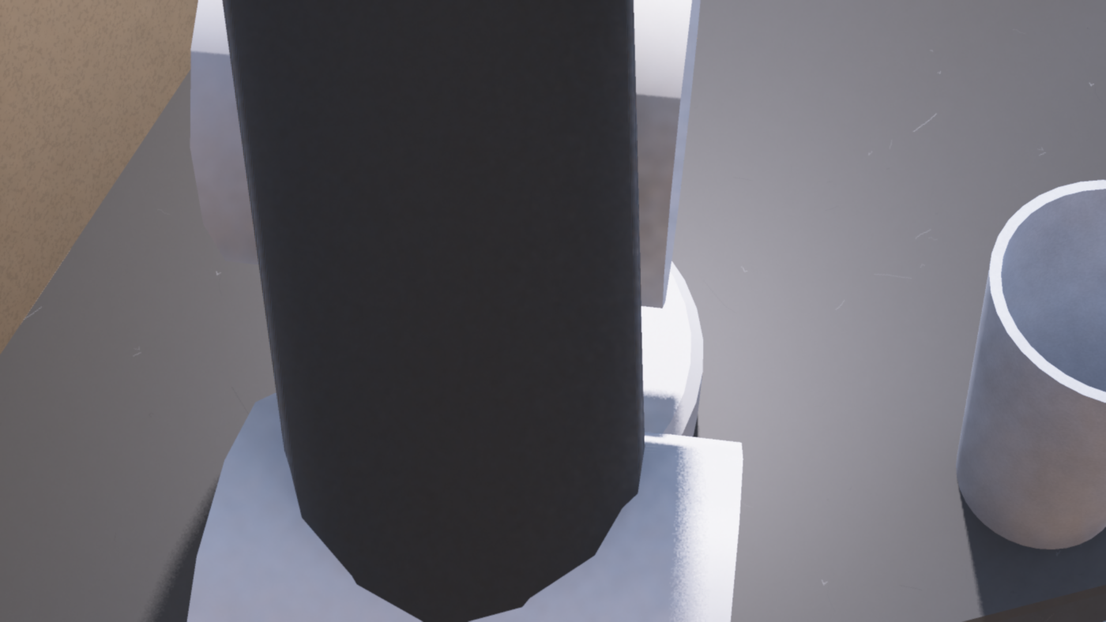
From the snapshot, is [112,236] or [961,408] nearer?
[961,408]

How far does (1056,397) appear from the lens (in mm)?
419

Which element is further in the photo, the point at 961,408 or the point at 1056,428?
the point at 961,408

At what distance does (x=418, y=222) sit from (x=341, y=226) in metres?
0.01

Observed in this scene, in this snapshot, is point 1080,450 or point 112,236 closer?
point 1080,450

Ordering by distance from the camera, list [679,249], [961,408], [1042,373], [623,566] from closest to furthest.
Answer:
[623,566], [1042,373], [961,408], [679,249]

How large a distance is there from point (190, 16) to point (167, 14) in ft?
0.06

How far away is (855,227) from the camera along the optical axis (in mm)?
570

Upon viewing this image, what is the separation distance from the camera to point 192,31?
0.61 m

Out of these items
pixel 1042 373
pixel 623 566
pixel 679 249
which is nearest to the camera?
pixel 623 566

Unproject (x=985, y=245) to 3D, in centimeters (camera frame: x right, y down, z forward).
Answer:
(15.0, -2.3, 56.5)

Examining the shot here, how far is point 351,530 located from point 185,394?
0.23 m

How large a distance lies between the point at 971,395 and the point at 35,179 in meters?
0.31

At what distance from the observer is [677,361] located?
1.640ft

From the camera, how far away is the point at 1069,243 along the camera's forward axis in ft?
1.52

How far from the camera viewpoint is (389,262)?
0.959 ft

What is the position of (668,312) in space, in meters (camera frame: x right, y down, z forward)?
(0.036, 0.001, 0.510)

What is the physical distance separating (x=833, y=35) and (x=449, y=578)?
0.36 meters

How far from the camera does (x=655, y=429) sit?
19.17 inches

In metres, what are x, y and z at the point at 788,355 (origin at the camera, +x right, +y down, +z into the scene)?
(0.078, 0.015, 0.542)

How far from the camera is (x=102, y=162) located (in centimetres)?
57.4

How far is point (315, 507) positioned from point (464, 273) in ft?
0.23

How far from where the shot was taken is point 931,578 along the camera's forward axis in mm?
497
